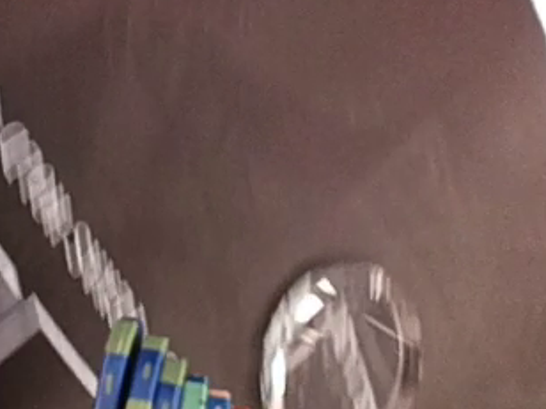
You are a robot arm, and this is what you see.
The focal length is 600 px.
> Is the surface at (506, 75) set back farther from the camera than the surface at (206, 197)? Yes or no?
Yes
> What's the distance from my viewpoint to the surface at (291, 287)? Reply in plain English.
16.9 cm from the camera.
> Could you work out the distance between the surface at (403, 208) and the surface at (291, 287)? Reply in plain English.
About 5.4 cm apart.
> Given the surface at (32, 273) and the surface at (403, 208), return the one closer to the camera. Reply in plain English.
The surface at (32, 273) is nearer.
> Camera distance of the surface at (339, 185)? Reply in plain English.
Around 18.3 cm.
> Measure the surface at (339, 185) to the surface at (506, 75), straight line. Reply in plain English.
About 11.7 cm apart.
> Camera distance of the surface at (474, 209)? Reply in plain English.
Somewhere near 22.6 cm.
